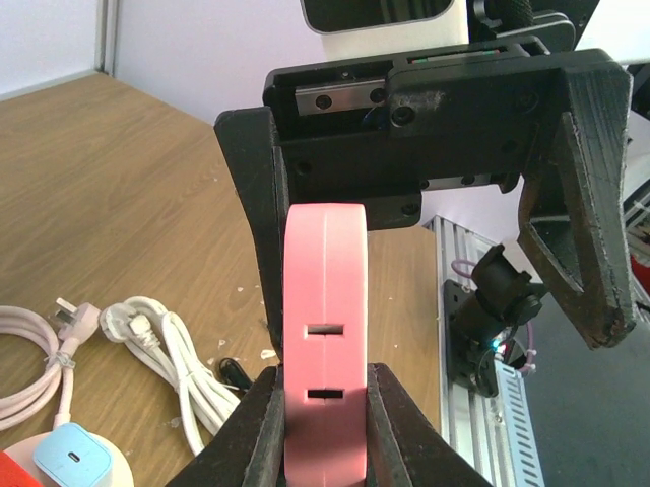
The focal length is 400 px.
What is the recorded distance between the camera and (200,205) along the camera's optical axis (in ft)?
1.86

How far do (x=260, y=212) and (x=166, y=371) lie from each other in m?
0.29

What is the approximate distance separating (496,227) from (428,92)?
2.516ft

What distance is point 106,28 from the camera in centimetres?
73.6

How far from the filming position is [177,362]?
0.34 m

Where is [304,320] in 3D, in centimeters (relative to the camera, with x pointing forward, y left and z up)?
(7.8, 0.4, -1.4)

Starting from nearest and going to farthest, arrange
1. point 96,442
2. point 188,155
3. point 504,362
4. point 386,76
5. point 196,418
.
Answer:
point 386,76, point 96,442, point 196,418, point 504,362, point 188,155

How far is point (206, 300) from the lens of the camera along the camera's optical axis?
0.45 m

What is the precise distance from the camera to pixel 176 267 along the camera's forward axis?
1.533ft

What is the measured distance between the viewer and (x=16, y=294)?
369 mm

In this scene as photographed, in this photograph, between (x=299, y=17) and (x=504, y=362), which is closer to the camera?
(x=504, y=362)

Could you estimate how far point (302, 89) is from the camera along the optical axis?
0.14 m

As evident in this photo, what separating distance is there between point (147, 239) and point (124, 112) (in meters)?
0.32

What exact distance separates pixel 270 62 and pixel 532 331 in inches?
25.39

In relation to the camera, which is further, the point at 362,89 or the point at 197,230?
the point at 197,230

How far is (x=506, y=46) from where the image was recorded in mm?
134

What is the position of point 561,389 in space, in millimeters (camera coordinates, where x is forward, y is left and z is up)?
(571, -344, -205)

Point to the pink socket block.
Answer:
(325,335)
